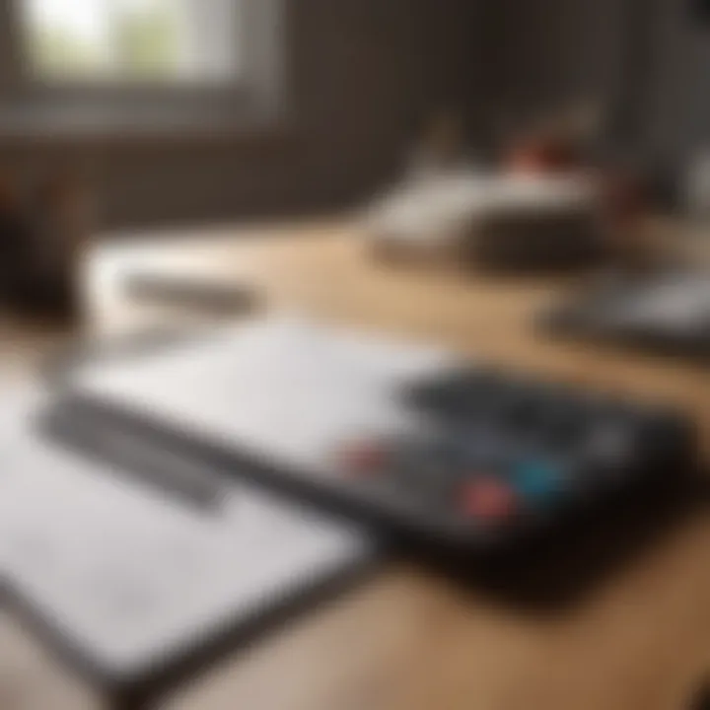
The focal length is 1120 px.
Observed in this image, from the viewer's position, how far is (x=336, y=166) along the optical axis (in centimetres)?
243

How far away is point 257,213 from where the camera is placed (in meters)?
2.35

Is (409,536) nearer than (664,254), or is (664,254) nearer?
(409,536)

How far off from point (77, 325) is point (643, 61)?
1752 millimetres

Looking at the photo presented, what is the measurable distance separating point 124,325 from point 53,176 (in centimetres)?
20

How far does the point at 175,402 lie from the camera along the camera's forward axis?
0.68 metres

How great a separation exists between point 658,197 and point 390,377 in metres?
1.13

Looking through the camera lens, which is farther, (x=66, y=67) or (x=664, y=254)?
(x=66, y=67)

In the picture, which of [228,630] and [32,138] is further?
[32,138]

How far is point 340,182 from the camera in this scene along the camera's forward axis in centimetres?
245

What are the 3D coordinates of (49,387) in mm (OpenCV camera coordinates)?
(-207, 22, 757)

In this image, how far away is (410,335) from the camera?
920 mm

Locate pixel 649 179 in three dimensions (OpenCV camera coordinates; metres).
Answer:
(0.46, -0.27, 1.73)

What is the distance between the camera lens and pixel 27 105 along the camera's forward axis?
2057 mm

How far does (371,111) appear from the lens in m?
2.45

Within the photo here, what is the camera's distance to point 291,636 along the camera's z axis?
446 millimetres

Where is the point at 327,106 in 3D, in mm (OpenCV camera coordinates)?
(-58, -529, 2371)

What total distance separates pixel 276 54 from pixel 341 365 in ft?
5.37

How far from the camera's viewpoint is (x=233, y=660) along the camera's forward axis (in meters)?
0.43

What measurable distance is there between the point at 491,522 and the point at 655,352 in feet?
1.34

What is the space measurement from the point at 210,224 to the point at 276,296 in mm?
1265

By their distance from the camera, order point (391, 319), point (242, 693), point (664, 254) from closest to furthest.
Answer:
point (242, 693) < point (391, 319) < point (664, 254)

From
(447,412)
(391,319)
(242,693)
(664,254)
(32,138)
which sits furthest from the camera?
(32,138)
